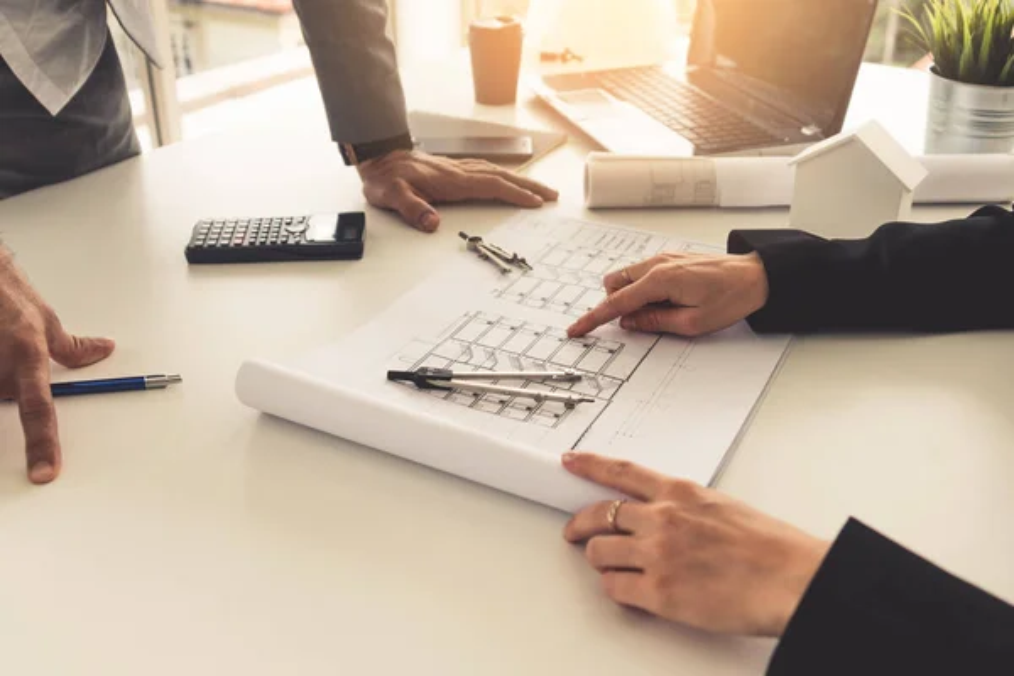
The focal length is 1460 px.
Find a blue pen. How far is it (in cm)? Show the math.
Location: (114, 384)
Endpoints: (49, 389), (181, 379)
Apparent size = √((181 - 49)² + (389 - 379)²) = 132 px
Actual size ≈ 9.6 cm
Distance = focal length · actual size / apparent size = 1460 · 9.6 / 132 = 106.2 cm
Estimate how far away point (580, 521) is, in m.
0.93
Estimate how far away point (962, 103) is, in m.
1.41
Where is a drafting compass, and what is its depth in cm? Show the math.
Location: (479, 387)
Endpoints: (387, 374), (594, 399)
Apparent size = √((594 - 387)² + (399 - 374)²) = 209 px
Actual size ≈ 14.7 cm
Distance = focal length · actual size / apparent size = 1460 · 14.7 / 209 = 102.7 cm
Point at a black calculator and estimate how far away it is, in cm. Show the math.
Location: (278, 239)
Endpoints: (186, 245), (364, 234)
Apparent size = √((364 - 186)² + (245 - 234)²) = 178 px
Actual size ≈ 15.3 cm
Distance = focal length · actual size / apparent size = 1460 · 15.3 / 178 = 125.5 cm
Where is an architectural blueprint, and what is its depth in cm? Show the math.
Location: (529, 333)
Endpoints: (245, 379), (778, 359)
Apparent size = √((778 - 245)² + (379 - 359)²) = 533 px
Actual size ≈ 39.3 cm
Distance = focal length · actual size / apparent size = 1460 · 39.3 / 533 = 107.7 cm
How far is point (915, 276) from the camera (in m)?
1.15
